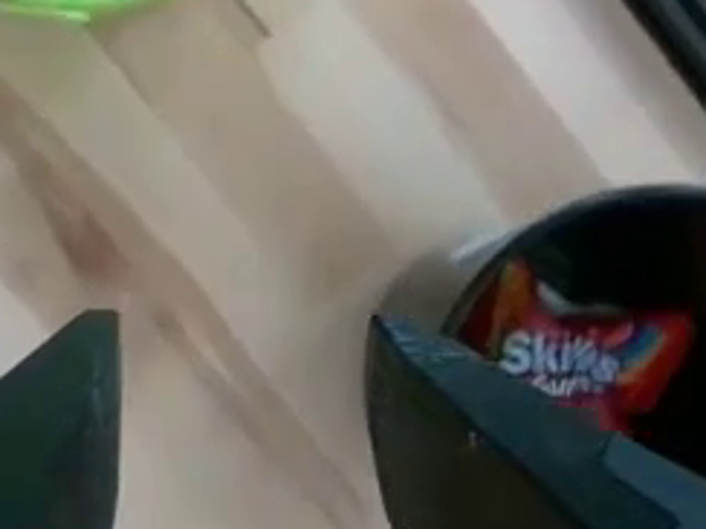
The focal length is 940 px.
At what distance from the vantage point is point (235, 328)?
377 mm

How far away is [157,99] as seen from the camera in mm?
365

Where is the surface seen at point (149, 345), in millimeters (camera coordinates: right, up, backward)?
(-81, -32, -369)

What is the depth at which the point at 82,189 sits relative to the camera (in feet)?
1.176

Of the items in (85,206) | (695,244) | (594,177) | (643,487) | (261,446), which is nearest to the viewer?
(643,487)

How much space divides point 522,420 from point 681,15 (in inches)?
14.29

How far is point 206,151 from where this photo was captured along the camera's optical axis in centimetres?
37.1

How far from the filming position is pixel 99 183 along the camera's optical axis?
14.18 inches

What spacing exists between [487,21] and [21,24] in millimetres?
190

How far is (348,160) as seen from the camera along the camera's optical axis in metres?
0.386

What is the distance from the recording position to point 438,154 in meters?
0.396

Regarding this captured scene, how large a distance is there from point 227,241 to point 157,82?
69 mm

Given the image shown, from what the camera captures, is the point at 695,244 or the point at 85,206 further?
the point at 85,206

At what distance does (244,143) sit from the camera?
14.75 inches

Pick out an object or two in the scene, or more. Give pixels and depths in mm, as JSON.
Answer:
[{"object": "black cup", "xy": [704, 385], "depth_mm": 375}, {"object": "red packet", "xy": [588, 354], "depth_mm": 373}]

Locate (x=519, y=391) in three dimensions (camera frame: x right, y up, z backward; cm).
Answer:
(1.4, -1.1, -8.7)

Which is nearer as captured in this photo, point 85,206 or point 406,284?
point 85,206

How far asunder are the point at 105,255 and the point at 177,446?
0.081m
